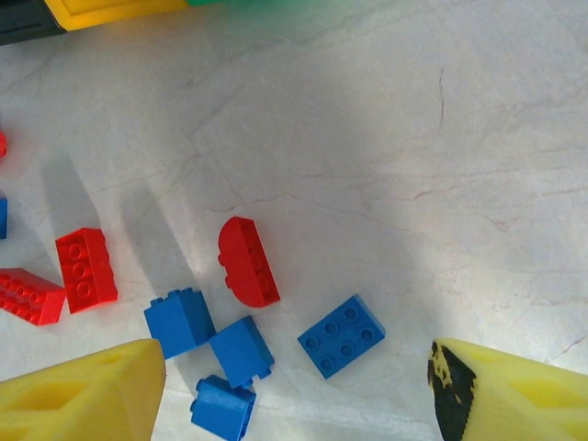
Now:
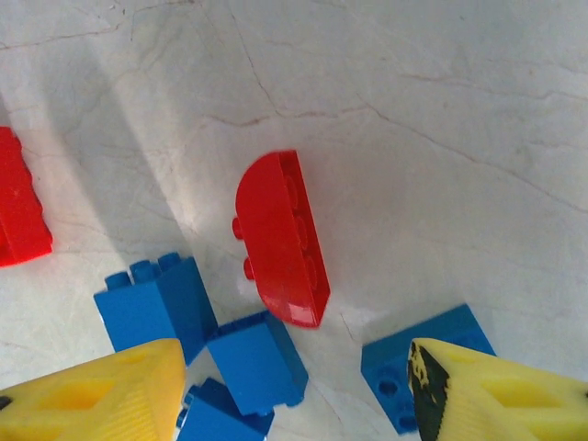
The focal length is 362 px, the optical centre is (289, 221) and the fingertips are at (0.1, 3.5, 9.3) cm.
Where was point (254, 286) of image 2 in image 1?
[231, 291]
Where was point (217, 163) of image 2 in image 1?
[213, 233]
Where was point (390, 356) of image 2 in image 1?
[321, 335]
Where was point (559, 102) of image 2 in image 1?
[375, 178]
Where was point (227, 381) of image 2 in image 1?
[222, 364]
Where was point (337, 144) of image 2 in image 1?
[274, 214]
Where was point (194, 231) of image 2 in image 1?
[201, 274]
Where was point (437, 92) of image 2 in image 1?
[318, 181]
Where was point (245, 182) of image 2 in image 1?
[222, 233]
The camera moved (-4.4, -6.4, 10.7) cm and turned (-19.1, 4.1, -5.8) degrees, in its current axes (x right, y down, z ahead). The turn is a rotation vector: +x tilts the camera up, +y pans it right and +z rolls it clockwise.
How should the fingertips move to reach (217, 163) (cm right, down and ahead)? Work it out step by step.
In image 1: (213, 233)
Lens distortion: small
Corrected for the turn = (213, 233) rotated by (19.1, -4.1, 5.8) degrees = (186, 98)
Parallax in y = 98 - 163 = -65 px
Pixels from centre = 98 - 221 = -123 px
Depth = (focal length * move down - pixels from centre * move ahead) / parallax = (362 * (-6.4) - (-123) * 10.7) / (-65) = (-2316.8 - (-1316.1)) / (-65) = -1000.7 / (-65) = 15.4 cm
Right of the camera = (x - centre x) * depth / focal length = (217 - 289) * 15.4 / 362 = -3.1 cm
Down from the camera = (y - centre y) * depth / focal length = (163 - 221) * 15.4 / 362 = -2.5 cm
From the fingertips = (right, down, depth) - fingertips = (-3.1, -2.5, 15.4) - (0.1, 3.5, 9.3) = (-3.2, -6.0, 6.1) cm
Between the fingers? no
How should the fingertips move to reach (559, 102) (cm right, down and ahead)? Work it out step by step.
In image 1: (375, 178)
Lens distortion: small
Corrected for the turn = (375, 178) rotated by (19.1, -4.1, 5.8) degrees = (366, 56)
Parallax in x = 366 - 559 = -193 px
Pixels from centre = 366 - 289 = 77 px
Depth = (focal length * move right - pixels from centre * move ahead) / parallax = (362 * (-4.4) - 77 * 10.7) / (-193) = (-1592.8 - 823.9) / (-193) = -2416.7 / (-193) = 12.5 cm
Right of the camera = (x - centre x) * depth / focal length = (559 - 289) * 12.5 / 362 = 9.3 cm
Down from the camera = (y - centre y) * depth / focal length = (102 - 221) * 12.5 / 362 = -4.1 cm
From the fingertips = (right, down, depth) - fingertips = (9.3, -4.1, 12.5) - (0.1, 3.5, 9.3) = (9.2, -7.6, 3.2) cm
Between the fingers? no
